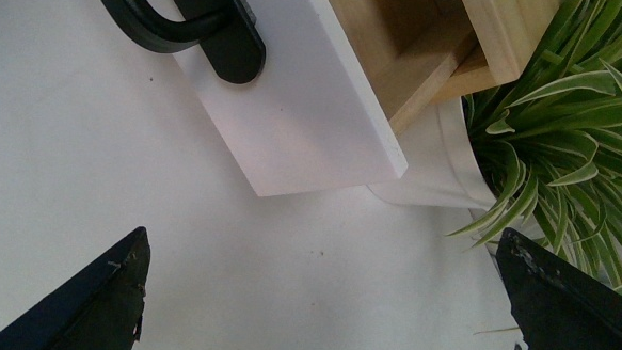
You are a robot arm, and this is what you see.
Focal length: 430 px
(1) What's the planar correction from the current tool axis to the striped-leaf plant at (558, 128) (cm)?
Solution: Shift 19.3 centimetres right and 7.4 centimetres down.
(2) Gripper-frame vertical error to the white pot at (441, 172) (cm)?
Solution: Move 13.0 centimetres down.
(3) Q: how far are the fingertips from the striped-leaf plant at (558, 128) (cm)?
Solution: Looks like 28.5 centimetres.
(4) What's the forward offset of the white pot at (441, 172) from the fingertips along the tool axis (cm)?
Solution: About 22.3 centimetres.
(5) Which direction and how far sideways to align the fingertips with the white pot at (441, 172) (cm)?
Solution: Something like 12.6 centimetres right.
